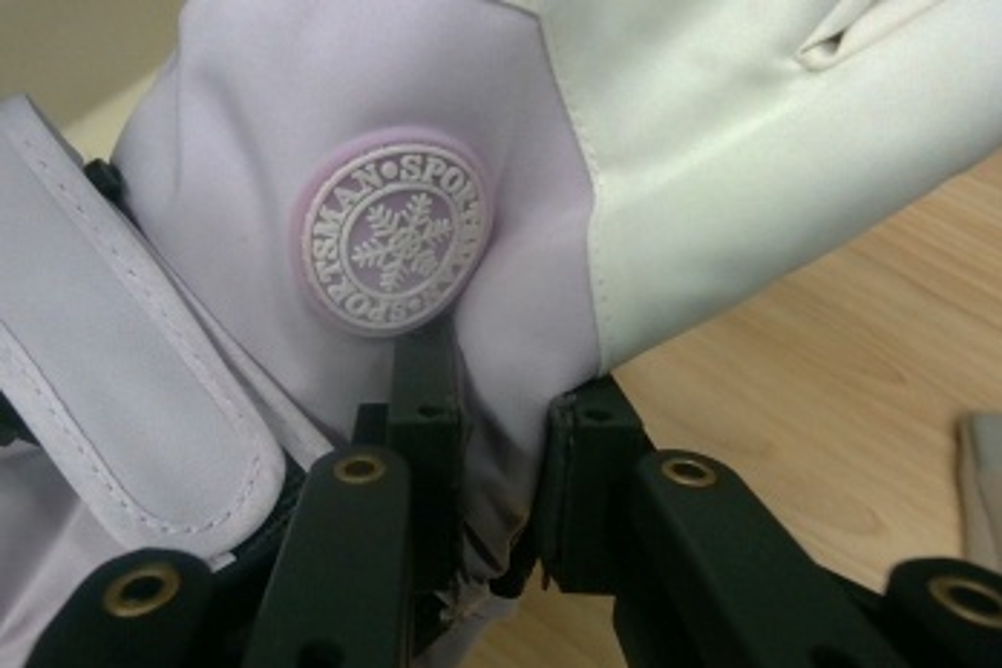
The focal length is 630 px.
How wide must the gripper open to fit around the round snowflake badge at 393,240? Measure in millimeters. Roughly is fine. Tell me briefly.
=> Probably around 21 mm.
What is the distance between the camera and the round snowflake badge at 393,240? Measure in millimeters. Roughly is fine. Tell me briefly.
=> Roughly 77 mm.
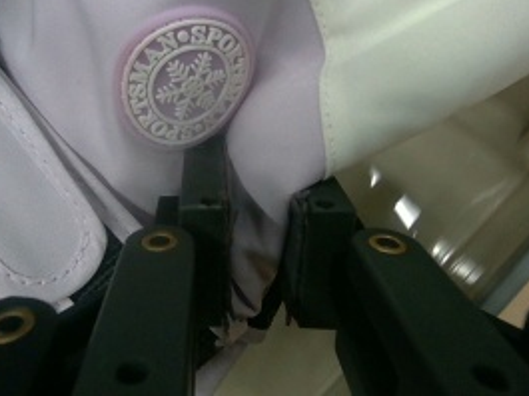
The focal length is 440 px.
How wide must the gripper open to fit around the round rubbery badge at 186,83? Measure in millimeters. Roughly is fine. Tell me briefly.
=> Probably around 24 mm.
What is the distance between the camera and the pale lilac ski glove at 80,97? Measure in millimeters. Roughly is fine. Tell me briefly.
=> Roughly 78 mm.
